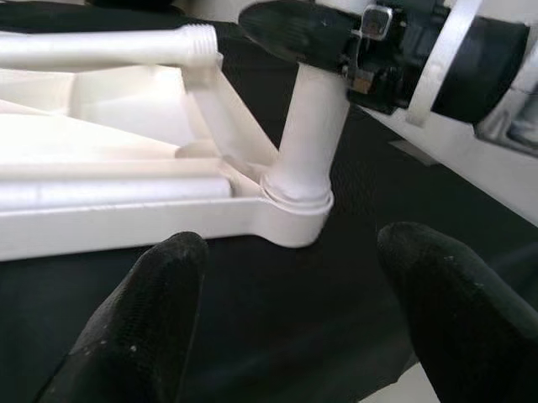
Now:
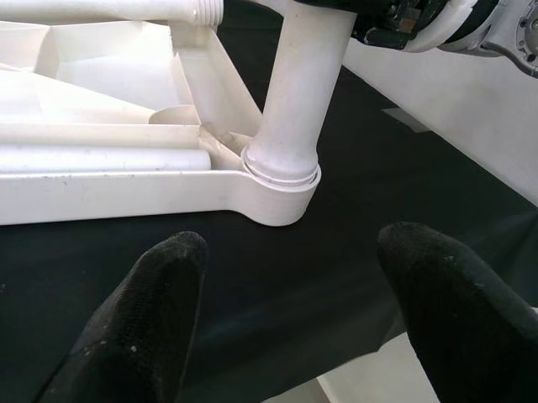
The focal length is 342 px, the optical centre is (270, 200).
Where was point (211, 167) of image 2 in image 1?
[232, 194]
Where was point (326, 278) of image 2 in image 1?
[344, 293]
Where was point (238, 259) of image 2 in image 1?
[262, 279]
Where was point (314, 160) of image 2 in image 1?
[327, 186]
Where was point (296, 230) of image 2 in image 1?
[312, 250]
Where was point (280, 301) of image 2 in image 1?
[303, 316]
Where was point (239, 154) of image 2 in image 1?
[258, 182]
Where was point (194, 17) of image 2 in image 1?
[206, 60]
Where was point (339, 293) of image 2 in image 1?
[356, 306]
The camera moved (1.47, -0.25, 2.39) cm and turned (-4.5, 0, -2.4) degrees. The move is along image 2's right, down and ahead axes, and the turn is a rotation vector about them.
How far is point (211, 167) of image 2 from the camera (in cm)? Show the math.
Match in image 1: (232, 194)
Lens distortion: small
Without the rotation = (232, 194) rotated by (4.5, 0, 2.4) degrees = (233, 165)
Disparity in x = 233 − 211 = 22 px
Pixels from centre = 233 − 270 = -37 px
Depth = (focal length × move right − pixels from centre × move ahead) / disparity = (342 × 1.47 − (-37) × 2.39) / 22 = (502.74 − (-88.43)) / 22 = 591.17 / 22 = 26.9 cm
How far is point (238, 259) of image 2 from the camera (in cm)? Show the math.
Match in image 1: (262, 279)
Lens distortion: small
Without the rotation = (262, 279) rotated by (4.5, 0, 2.4) degrees = (259, 251)
Disparity in x = 259 − 238 = 21 px
Pixels from centre = 259 − 270 = -11 px
Depth = (focal length × move right − pixels from centre × move ahead) / disparity = (342 × 1.47 − (-11) × 2.39) / 21 = (502.74 − (-26.29)) / 21 = 529.03 / 21 = 25.2 cm
